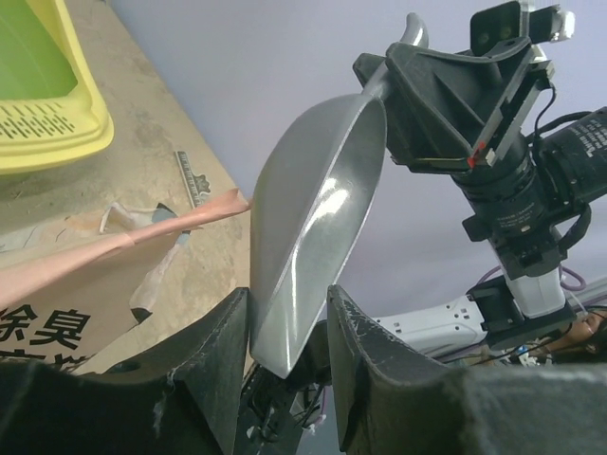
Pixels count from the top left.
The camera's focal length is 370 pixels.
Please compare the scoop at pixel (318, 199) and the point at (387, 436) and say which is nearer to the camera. point at (387, 436)
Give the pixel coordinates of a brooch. Brooch not found
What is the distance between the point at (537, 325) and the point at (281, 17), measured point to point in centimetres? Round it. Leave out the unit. 68
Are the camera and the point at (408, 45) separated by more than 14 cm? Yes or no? Yes
